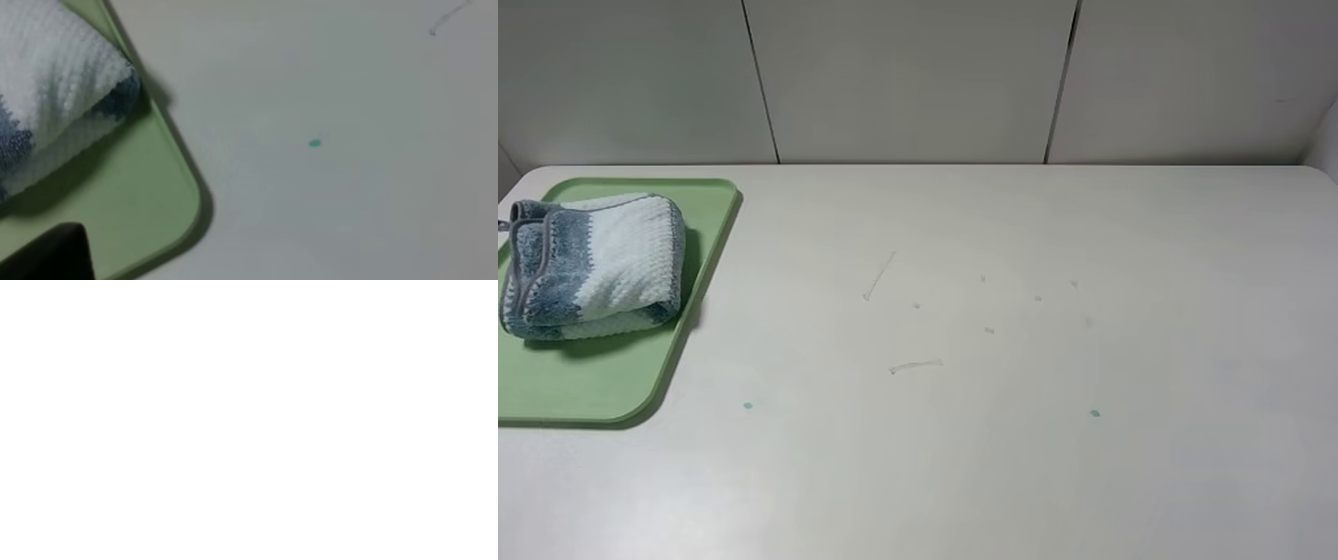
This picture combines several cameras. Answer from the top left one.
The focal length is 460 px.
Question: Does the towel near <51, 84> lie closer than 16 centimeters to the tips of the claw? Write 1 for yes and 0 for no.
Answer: 0

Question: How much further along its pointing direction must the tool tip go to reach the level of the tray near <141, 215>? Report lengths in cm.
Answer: around 18.9 centimeters

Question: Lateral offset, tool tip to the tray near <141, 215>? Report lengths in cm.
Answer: 11.1 centimeters left

